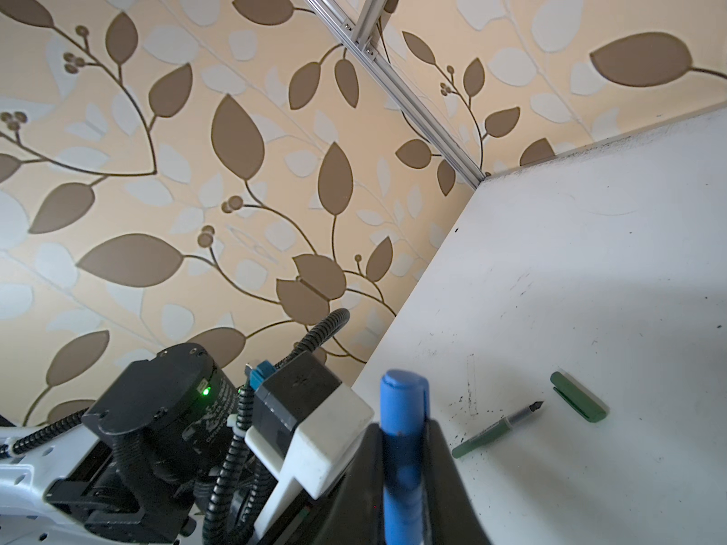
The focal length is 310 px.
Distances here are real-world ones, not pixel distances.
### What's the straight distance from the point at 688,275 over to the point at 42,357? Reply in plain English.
The vector from the point at 688,275 to the point at 42,357 has a length of 0.937 m.

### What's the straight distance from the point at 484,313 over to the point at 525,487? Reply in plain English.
The vector from the point at 484,313 to the point at 525,487 has a length of 0.226 m.

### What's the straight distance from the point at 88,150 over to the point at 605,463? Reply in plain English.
The vector from the point at 88,150 to the point at 605,463 has a length of 0.847 m.

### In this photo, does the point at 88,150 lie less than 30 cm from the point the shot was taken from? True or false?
false

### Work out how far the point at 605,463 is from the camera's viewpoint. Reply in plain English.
The camera is separated from the point at 605,463 by 0.230 m.

